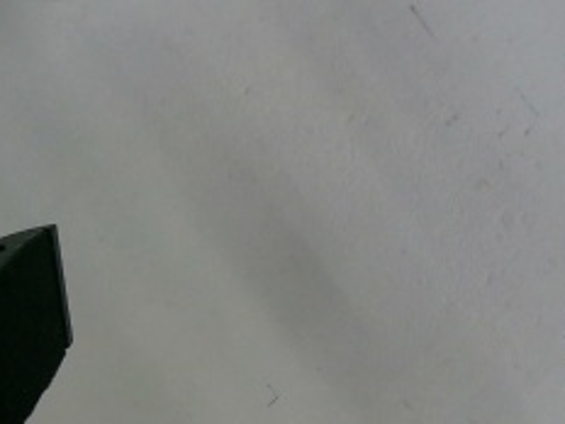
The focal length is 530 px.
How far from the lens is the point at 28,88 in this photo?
194 mm

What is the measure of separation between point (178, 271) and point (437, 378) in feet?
0.36

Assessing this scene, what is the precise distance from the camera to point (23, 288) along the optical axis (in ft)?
0.27

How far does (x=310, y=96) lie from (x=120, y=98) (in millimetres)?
71

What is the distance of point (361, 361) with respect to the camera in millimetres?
208

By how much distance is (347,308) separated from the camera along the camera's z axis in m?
0.21

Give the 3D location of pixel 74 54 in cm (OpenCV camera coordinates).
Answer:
(-7.8, -5.9, 19.4)

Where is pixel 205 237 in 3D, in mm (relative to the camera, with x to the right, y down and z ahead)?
(-29, 10, 201)

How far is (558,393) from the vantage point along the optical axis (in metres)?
0.21

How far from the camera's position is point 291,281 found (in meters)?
0.20

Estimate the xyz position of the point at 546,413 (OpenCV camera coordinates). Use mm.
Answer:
(105, 80, 214)

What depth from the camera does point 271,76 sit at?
0.655ft

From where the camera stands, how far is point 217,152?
7.86 inches

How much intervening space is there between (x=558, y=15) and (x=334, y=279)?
13.2 centimetres

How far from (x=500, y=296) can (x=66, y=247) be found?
0.552 feet

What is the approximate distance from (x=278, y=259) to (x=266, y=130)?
49 millimetres

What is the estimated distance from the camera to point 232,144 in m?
0.20

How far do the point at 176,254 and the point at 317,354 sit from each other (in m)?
0.07
